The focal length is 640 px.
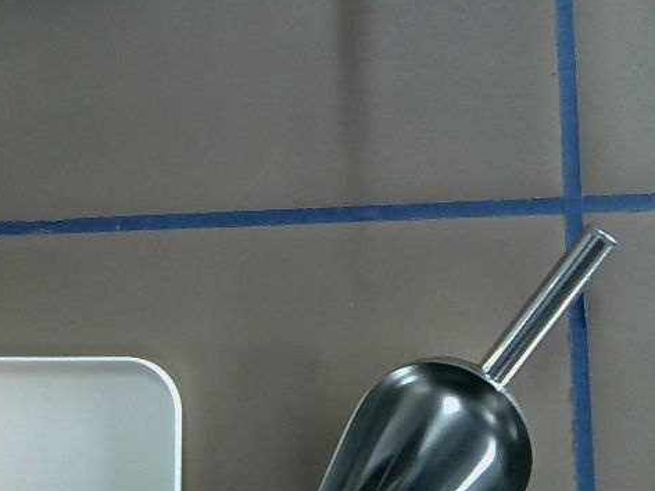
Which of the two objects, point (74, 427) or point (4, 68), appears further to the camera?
point (4, 68)

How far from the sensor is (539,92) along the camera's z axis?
383 mm

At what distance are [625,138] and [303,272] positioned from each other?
21.0 cm

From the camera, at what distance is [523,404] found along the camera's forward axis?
372 millimetres

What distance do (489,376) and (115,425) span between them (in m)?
0.242

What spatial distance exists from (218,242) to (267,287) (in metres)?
0.044

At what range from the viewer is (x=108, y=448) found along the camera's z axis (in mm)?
419

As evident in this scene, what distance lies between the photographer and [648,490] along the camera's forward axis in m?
0.354

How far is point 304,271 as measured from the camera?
1.329ft

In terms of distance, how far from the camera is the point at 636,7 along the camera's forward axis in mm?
375

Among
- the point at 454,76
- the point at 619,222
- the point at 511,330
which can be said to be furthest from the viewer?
the point at 454,76

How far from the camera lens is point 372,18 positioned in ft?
1.341

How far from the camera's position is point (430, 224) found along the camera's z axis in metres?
0.391

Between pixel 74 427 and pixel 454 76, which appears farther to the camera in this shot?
pixel 74 427

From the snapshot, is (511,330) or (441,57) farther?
(441,57)

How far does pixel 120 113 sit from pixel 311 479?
27.0 centimetres

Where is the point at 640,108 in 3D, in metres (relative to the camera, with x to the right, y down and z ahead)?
(0.185, -0.081, 0.370)

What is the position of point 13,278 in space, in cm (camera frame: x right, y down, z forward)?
(-21.3, 2.2, 44.7)

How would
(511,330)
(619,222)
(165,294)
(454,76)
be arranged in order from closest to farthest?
(511,330) < (619,222) < (454,76) < (165,294)

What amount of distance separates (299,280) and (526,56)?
0.197 m

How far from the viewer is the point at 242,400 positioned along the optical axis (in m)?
0.407

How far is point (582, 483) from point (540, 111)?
0.220m

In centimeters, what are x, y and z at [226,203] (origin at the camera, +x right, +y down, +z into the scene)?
(-6.5, -2.7, 41.9)
